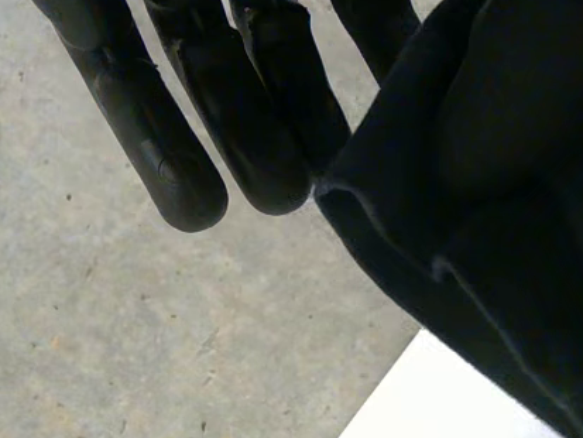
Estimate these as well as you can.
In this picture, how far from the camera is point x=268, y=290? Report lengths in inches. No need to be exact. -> 20 inches
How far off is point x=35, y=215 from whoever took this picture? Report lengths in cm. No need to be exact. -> 49 centimetres
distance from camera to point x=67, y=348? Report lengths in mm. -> 478 millimetres
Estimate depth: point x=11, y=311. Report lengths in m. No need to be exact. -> 0.48 metres
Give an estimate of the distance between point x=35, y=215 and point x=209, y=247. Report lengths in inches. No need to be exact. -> 6 inches
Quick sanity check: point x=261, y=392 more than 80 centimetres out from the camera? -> No
